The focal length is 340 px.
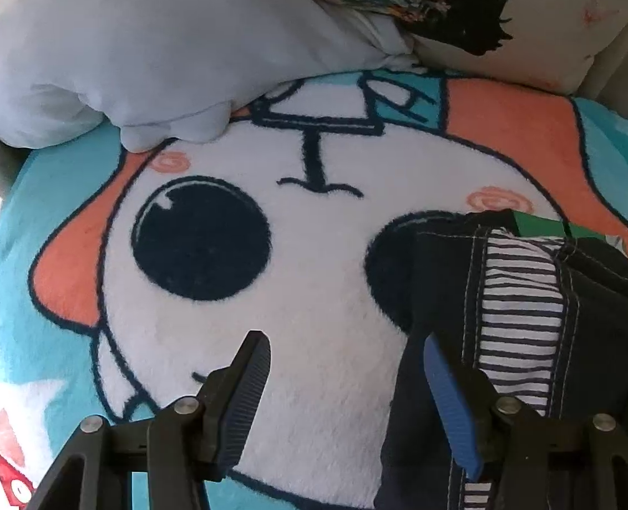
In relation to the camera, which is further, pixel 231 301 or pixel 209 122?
pixel 209 122

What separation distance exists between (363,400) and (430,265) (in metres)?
0.078

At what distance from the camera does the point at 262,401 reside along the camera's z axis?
6.65 inches

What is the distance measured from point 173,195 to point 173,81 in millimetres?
85

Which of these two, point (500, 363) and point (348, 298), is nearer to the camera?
point (500, 363)

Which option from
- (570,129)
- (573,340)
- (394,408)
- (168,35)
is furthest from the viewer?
(570,129)

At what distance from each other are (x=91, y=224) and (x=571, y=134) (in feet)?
1.328

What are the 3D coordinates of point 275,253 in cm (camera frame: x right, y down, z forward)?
(-2.3, -0.1, 20.5)

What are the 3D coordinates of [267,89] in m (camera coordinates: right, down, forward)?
(-0.040, -0.134, 0.253)

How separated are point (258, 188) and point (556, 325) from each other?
0.633ft

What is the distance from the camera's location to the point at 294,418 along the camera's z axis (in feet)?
0.538

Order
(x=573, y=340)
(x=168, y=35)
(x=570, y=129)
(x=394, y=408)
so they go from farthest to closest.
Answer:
(x=570, y=129)
(x=168, y=35)
(x=394, y=408)
(x=573, y=340)

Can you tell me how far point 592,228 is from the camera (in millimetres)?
189

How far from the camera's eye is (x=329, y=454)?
0.155 m

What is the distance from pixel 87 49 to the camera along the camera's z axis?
0.547 feet

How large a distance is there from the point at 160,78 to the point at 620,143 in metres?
0.404

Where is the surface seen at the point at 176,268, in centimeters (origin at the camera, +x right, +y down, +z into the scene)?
(-8.8, 0.9, 20.7)

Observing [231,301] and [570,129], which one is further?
[570,129]

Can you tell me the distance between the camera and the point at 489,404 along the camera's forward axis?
0.070 metres

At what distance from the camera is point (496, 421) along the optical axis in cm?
6.5

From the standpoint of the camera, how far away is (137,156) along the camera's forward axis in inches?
9.95

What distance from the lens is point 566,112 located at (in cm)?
22.7

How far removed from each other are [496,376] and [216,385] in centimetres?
11.3
